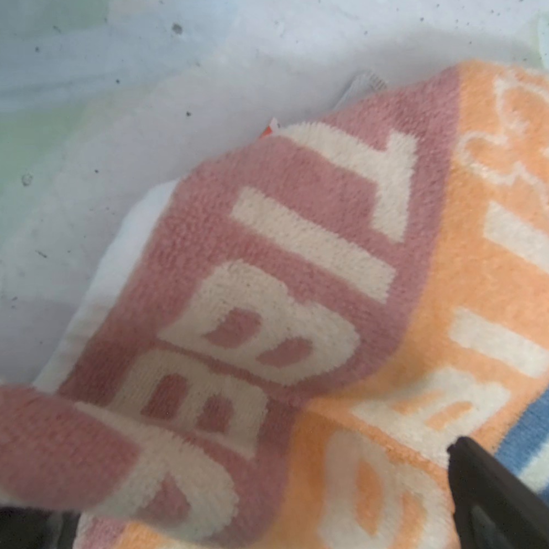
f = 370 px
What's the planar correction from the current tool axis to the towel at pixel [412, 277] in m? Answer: right by 0.041 m, up by 0.036 m
